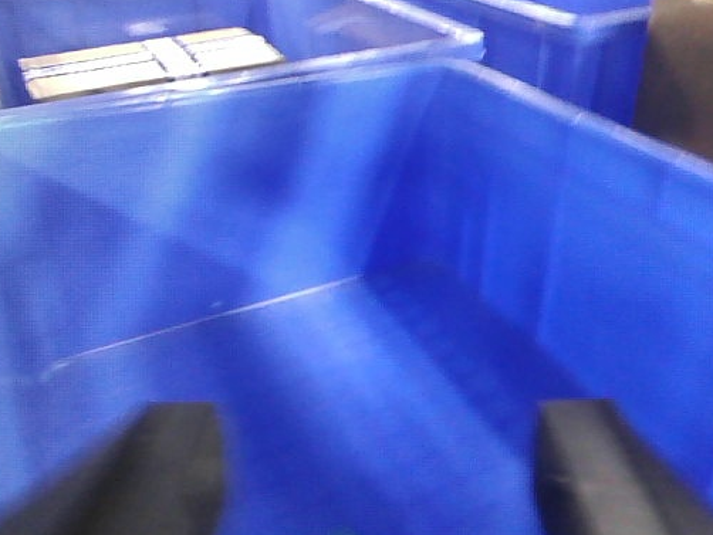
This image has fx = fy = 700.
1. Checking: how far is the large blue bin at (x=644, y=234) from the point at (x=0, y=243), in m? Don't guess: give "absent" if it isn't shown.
0.343 metres
